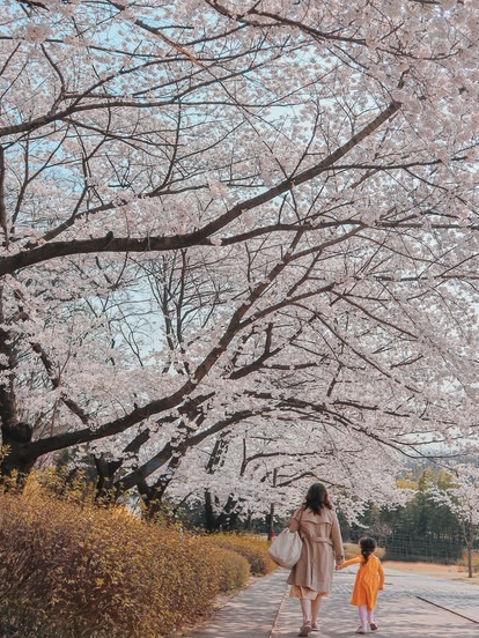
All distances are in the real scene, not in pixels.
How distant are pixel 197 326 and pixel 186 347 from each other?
5.14 m

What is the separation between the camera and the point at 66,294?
11.9 meters

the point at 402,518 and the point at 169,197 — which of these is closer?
the point at 169,197

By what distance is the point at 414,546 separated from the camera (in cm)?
7043

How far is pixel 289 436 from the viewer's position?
18178 mm

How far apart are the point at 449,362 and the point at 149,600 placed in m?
4.42

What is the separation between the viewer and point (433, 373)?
1073 cm

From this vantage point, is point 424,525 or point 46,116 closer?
point 46,116

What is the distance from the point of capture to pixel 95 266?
42.8 feet

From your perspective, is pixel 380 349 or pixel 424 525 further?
pixel 424 525

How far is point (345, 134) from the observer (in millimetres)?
8677

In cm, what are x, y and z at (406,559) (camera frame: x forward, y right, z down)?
(6687, 1551, 2232)

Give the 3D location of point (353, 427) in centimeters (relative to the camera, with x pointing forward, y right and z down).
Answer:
(1066, 169, 160)

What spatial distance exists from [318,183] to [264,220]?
71.0 inches

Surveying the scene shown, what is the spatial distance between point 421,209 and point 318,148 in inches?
86.7

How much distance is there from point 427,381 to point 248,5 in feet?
22.2

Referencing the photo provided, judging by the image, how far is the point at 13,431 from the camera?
29.9ft

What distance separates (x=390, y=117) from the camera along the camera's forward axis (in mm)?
6430

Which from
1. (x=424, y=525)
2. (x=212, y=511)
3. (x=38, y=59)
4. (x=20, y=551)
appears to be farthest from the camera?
(x=424, y=525)

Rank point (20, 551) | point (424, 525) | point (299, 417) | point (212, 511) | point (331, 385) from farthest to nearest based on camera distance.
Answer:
point (424, 525), point (212, 511), point (299, 417), point (331, 385), point (20, 551)

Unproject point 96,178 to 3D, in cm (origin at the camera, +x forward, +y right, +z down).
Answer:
(991, -197, -194)

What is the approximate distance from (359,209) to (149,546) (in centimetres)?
417

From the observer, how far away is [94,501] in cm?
900
